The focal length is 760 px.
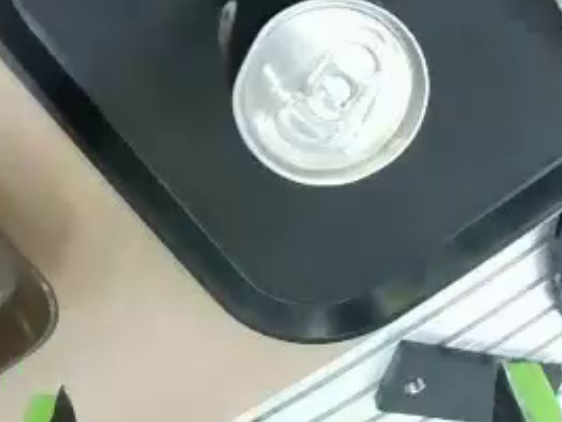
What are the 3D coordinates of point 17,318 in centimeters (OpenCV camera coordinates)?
(-12.3, 5.1, 33.9)

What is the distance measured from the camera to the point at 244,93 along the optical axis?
0.625 feet

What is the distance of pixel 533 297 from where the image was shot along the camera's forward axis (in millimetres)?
567

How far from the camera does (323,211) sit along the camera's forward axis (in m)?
0.34

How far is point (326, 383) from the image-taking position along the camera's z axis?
579 mm

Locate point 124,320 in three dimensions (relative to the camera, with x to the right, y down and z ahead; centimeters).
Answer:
(-7.5, 5.3, 35.8)

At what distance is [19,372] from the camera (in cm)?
36.7

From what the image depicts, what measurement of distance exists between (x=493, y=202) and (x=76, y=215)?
0.631 feet

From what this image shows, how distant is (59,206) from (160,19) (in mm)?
96

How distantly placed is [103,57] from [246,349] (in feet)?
0.53

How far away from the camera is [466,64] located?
12.47 inches

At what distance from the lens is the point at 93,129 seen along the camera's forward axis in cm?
31.1

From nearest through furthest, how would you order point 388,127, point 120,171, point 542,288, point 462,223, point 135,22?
point 388,127 → point 135,22 → point 120,171 → point 462,223 → point 542,288

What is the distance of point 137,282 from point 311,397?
0.28 meters

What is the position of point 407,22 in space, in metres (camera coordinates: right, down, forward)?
(0.053, -0.078, 0.306)

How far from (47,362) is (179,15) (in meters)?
0.19

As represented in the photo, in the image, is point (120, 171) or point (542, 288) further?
point (542, 288)

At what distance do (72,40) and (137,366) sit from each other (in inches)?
6.56

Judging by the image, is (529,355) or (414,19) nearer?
(414,19)

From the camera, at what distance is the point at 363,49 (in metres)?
0.19

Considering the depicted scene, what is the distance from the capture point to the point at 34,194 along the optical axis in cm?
32.4

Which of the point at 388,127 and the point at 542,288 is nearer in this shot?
the point at 388,127

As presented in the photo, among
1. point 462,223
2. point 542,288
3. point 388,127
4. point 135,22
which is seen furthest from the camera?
point 542,288
